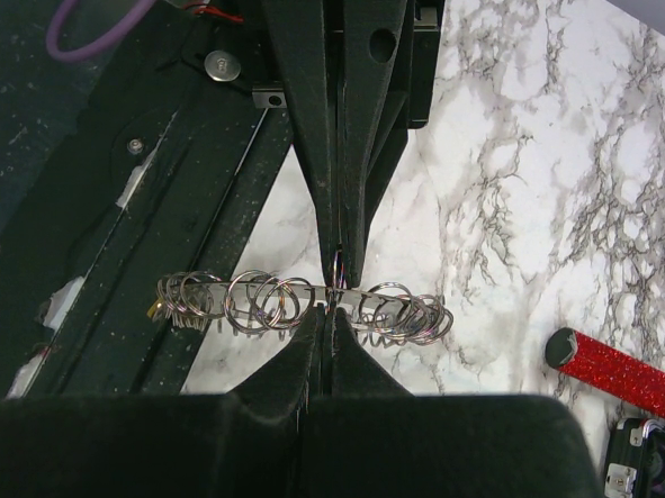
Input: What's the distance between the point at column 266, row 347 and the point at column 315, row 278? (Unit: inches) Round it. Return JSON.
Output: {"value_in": 3}
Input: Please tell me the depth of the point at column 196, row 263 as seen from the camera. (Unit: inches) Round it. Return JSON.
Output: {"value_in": 13}
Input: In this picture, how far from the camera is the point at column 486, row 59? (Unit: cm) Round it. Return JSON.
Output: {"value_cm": 47}
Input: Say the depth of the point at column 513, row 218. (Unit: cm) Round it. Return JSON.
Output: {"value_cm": 42}
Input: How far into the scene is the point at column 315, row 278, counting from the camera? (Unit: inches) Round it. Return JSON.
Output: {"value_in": 14}
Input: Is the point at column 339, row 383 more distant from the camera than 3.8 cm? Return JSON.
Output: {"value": true}
